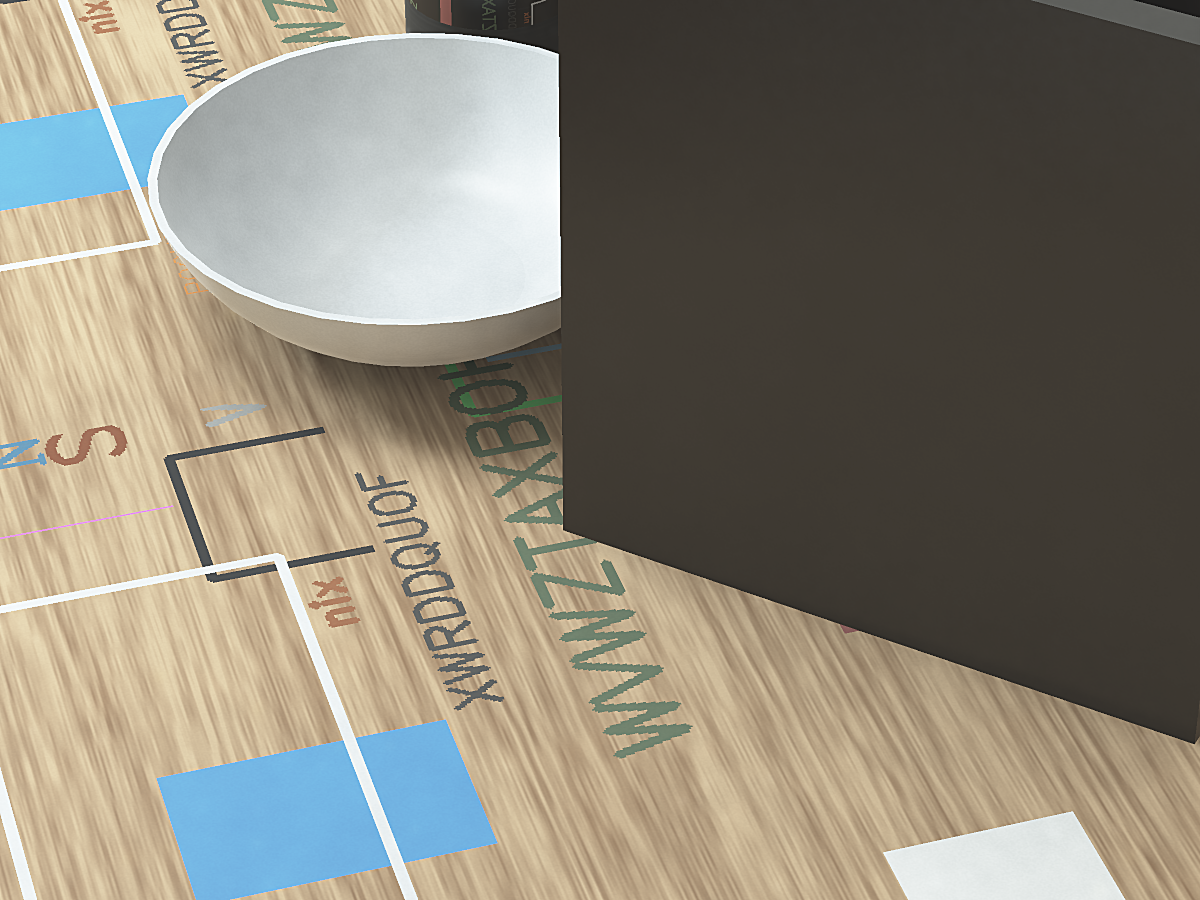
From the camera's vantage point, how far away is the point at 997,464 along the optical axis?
3.516ft

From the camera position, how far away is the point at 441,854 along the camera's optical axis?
1057 mm

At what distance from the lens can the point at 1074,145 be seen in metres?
1.001

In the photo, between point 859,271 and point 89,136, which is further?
point 89,136

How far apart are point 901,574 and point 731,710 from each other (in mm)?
62

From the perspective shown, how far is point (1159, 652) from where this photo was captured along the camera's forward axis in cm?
108.0

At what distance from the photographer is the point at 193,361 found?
123.7 cm

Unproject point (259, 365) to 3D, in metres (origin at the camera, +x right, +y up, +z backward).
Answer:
(-0.107, 0.026, -1.235)

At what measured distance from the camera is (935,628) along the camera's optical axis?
111.6 centimetres

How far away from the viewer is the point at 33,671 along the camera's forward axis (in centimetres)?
111.8

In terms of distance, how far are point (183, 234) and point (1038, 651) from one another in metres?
0.313

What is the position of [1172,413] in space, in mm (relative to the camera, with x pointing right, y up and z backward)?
(150, 10, -1033)

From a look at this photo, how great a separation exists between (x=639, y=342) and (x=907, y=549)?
0.095 m

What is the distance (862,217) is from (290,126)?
1.001 ft

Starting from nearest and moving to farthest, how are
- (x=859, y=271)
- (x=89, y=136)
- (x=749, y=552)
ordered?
1. (x=859, y=271)
2. (x=749, y=552)
3. (x=89, y=136)

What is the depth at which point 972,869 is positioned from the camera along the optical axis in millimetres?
1052

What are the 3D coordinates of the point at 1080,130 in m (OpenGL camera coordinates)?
(0.122, 0.081, -0.998)

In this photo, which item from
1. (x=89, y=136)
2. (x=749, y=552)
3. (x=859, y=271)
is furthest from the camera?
(x=89, y=136)

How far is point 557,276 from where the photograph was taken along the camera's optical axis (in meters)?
1.265

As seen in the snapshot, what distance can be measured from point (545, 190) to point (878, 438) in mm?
239

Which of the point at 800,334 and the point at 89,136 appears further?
the point at 89,136

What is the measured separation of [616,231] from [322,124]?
0.234 metres
